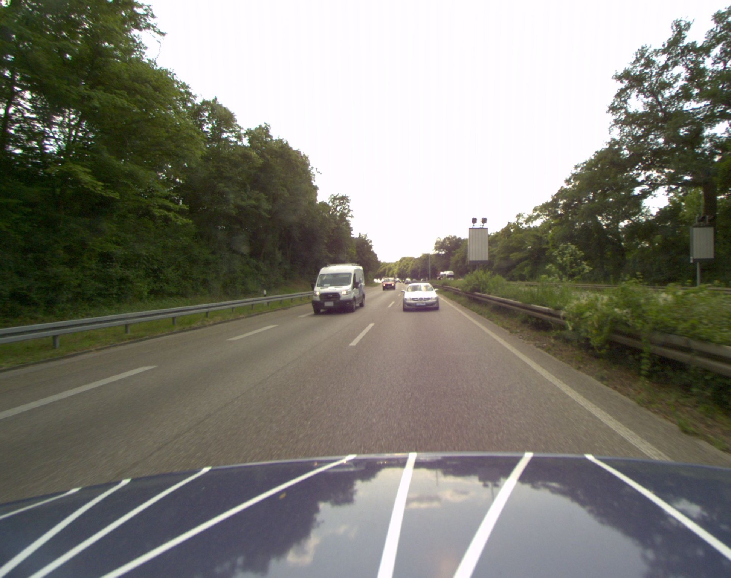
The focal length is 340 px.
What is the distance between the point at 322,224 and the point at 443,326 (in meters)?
29.4

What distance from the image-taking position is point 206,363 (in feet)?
26.8

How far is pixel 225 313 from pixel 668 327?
57.7ft

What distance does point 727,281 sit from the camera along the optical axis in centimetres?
1874

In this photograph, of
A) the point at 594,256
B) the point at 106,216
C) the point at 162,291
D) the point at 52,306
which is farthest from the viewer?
the point at 594,256

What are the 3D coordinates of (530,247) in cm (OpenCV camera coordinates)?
(2631, -660, 5093)

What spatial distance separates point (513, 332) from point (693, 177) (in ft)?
77.0

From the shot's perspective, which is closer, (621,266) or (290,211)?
(290,211)

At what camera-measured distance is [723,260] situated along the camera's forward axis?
19.3 meters

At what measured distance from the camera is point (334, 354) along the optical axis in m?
8.08

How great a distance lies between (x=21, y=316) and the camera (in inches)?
466

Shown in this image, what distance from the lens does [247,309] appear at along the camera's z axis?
65.9 ft

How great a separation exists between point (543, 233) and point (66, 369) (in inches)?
2372

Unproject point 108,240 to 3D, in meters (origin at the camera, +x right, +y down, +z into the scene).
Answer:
(-11.25, -2.20, 17.15)

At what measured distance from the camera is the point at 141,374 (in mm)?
7570

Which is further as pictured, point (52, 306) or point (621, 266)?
point (621, 266)

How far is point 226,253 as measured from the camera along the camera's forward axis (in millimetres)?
24571

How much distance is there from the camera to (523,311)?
9.26m

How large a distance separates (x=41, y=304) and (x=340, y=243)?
38497mm

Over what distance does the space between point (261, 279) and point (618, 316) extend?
26.5 meters

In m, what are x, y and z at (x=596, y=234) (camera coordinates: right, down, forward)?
(24.95, -5.89, 33.54)

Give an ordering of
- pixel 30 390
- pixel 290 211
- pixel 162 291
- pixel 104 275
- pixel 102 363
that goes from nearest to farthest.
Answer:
1. pixel 30 390
2. pixel 102 363
3. pixel 104 275
4. pixel 162 291
5. pixel 290 211

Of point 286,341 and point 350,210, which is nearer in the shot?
point 286,341
